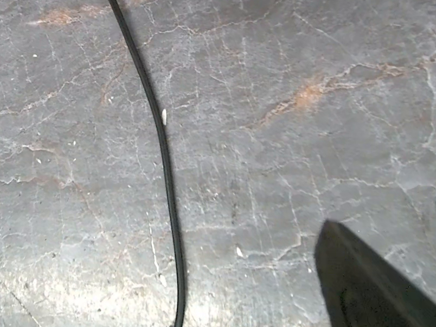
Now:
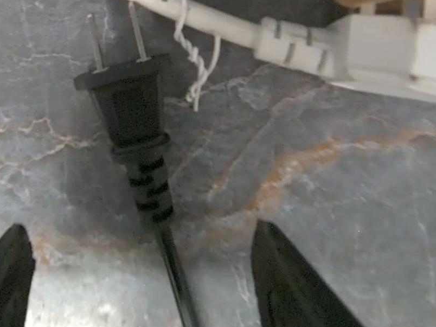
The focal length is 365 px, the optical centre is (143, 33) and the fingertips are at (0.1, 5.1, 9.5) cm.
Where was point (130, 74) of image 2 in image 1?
out of view
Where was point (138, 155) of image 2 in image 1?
out of view
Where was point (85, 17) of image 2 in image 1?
out of view
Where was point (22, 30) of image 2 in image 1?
out of view
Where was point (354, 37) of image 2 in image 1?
out of view
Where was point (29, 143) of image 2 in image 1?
out of view
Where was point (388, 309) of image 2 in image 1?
[220, 16]
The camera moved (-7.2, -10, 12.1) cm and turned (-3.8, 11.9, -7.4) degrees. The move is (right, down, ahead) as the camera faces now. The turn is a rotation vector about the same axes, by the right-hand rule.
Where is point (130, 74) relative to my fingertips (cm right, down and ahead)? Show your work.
Same point in image 1: out of view, so can't triangulate
Depth ≈ 9.9 cm
Right of the camera = (x − centre x) × depth / focal length = (130 − 143) × 9.9 / 365 = -0.4 cm
Down from the camera = (y − centre y) × depth / focal length = (74 − 33) × 9.9 / 365 = 1.1 cm
From the fingertips = (right, down, depth) − fingertips = (-0.4, 1.1, 9.9) − (0.1, 5.1, 9.5) = (-0.5, -4.0, 0.4) cm
Would the fingertips close on that exact spot? no
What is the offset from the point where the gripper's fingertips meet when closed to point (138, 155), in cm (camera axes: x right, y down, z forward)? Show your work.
Same point in image 1: out of view, so can't triangulate
Depth ≈ 10.2 cm
Right of the camera ≈ -0.1 cm
Down from the camera ≈ 3.2 cm
From the fingertips = (right, down, depth) − fingertips = (-0.1, 3.2, 10.2) − (0.1, 5.1, 9.5) = (-0.2, -1.9, 0.7) cm
Would the fingertips close on that exact spot? maybe
